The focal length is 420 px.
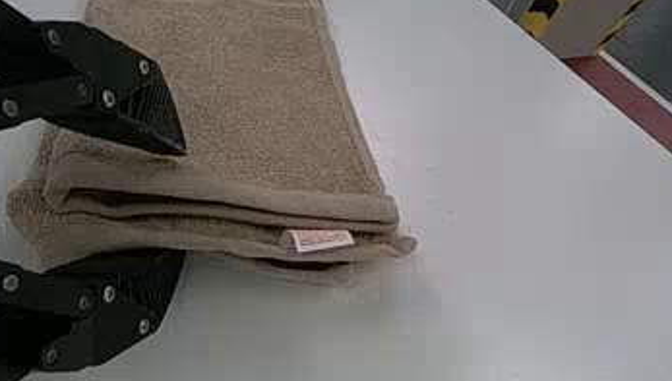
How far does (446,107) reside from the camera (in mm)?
340

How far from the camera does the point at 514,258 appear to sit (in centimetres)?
25.6

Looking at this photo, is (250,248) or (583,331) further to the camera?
(583,331)

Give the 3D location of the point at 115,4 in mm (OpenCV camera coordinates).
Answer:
(-163, -137, 307)

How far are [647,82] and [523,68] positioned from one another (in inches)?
109.54

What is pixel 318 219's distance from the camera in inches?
8.34

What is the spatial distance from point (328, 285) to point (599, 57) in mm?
3038

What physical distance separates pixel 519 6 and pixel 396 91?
2155 mm

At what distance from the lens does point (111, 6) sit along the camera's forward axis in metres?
0.30

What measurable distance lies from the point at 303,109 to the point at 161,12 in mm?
140

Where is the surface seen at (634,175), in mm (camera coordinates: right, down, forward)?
(246, -13, 346)

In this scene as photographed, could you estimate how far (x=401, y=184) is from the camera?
27.1cm

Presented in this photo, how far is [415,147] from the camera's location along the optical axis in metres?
0.30

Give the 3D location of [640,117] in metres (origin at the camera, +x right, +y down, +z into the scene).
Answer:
(1.612, -0.390, 2.231)

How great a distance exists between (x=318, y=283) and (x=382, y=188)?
0.242 feet

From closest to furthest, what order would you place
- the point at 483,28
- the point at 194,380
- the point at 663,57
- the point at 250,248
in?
the point at 194,380, the point at 250,248, the point at 483,28, the point at 663,57

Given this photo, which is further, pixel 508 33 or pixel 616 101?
pixel 616 101

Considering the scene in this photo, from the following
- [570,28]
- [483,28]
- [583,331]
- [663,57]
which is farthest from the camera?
[663,57]

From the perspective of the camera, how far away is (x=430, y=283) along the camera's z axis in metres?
0.23

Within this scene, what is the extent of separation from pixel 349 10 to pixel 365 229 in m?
0.27

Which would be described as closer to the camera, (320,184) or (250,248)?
(250,248)

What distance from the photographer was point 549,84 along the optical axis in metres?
0.41

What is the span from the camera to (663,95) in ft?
8.15
